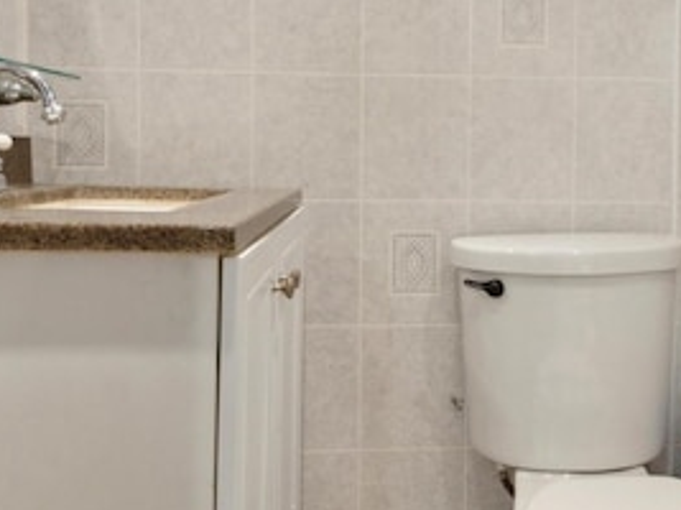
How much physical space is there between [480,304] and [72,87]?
34.6 inches

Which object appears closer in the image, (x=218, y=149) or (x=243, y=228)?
(x=243, y=228)

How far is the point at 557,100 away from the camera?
141cm

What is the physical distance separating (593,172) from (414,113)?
0.38m

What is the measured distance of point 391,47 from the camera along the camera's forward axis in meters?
1.41

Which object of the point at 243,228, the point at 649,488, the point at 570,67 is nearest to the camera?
the point at 243,228

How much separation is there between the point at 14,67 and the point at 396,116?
0.66 m

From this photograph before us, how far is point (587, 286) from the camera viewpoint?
1238mm

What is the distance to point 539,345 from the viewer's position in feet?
4.15

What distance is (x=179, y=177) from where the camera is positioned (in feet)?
4.82

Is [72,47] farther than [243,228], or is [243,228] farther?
[72,47]

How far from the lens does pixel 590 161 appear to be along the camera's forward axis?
4.68 feet

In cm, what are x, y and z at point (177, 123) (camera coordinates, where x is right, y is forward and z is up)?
(-31, 145, 26)

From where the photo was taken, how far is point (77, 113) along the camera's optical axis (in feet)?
4.80

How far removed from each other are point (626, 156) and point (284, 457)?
873mm

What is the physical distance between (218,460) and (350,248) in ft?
2.51

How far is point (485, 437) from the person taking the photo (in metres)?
1.35

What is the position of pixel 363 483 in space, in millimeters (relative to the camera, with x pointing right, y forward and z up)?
(56, 1527, -446)

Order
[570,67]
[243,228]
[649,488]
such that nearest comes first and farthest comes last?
[243,228] → [649,488] → [570,67]

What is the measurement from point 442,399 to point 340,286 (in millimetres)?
305

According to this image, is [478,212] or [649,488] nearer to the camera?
[649,488]

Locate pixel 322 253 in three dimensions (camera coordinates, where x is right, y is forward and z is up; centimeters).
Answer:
(-3, 147, 1)

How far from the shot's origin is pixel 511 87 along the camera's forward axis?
1.41 m
